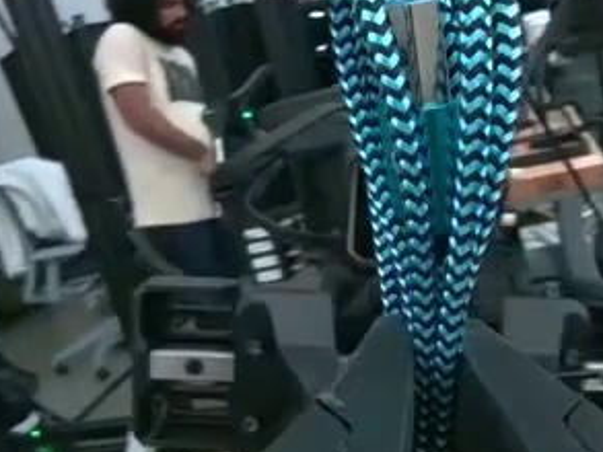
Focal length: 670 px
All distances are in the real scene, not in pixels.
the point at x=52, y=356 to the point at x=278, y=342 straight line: 392.3 centimetres.
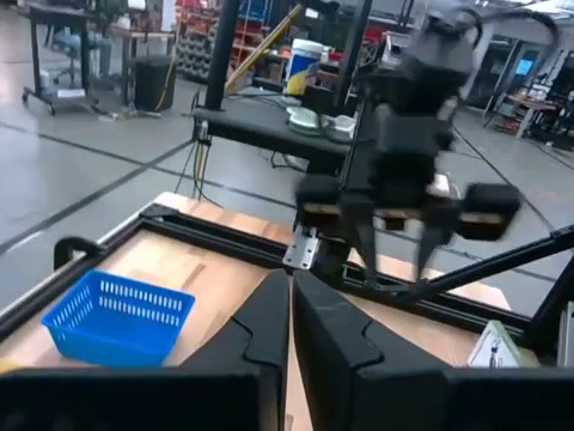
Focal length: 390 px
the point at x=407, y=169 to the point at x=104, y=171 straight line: 270.7 centimetres.
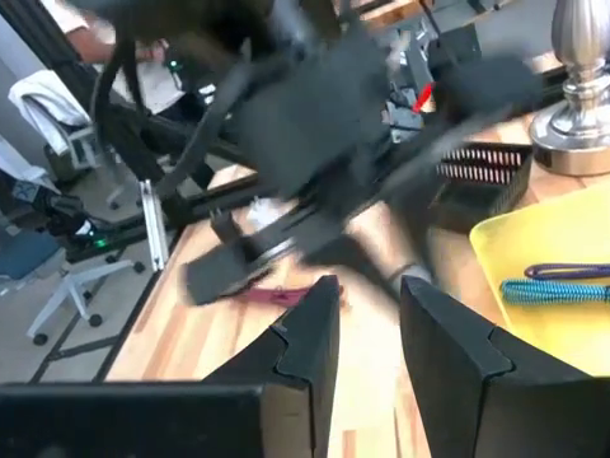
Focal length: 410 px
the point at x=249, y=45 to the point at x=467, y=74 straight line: 9.5 centimetres.
